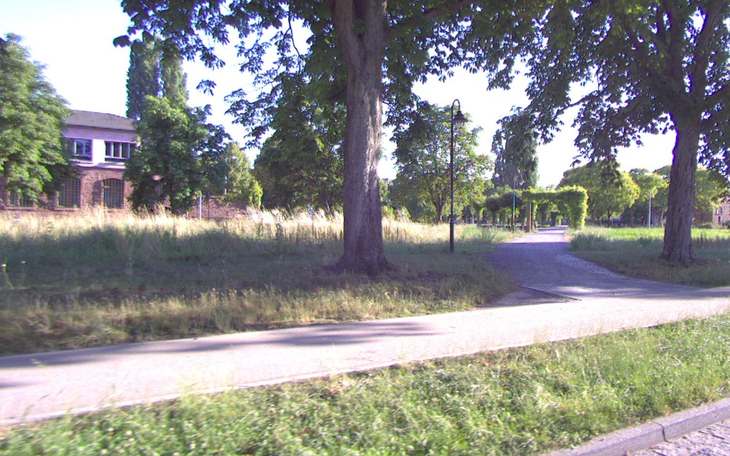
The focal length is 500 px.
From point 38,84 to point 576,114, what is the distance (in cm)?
2805

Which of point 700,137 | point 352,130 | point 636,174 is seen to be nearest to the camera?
point 352,130

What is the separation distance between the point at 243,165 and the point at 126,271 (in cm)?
7108

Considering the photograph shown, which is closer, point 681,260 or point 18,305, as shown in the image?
point 18,305

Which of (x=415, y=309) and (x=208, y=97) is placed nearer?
(x=415, y=309)

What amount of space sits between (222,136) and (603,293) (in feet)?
91.2

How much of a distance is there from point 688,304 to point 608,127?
9678 mm

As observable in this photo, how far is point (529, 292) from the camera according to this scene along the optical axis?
9.47m

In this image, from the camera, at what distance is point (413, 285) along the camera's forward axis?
8.44 metres

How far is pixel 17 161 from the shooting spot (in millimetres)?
26250

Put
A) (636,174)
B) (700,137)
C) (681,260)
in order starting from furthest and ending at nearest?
(636,174) → (700,137) → (681,260)

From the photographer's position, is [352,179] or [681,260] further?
[681,260]

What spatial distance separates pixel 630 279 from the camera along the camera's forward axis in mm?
11349

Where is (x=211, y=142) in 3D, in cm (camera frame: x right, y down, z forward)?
(-995, -537, 3274)

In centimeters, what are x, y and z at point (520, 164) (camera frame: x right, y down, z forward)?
(521, -204, 1639)

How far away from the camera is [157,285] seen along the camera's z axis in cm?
825

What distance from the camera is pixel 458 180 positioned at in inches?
1461

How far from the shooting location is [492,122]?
15.9 m

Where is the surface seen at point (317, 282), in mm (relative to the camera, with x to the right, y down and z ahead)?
(-783, 870, 8366)

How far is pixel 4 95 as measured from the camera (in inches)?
996

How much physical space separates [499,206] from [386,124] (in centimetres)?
5861

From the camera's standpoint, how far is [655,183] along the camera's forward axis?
6114 centimetres

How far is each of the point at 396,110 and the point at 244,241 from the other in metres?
6.92
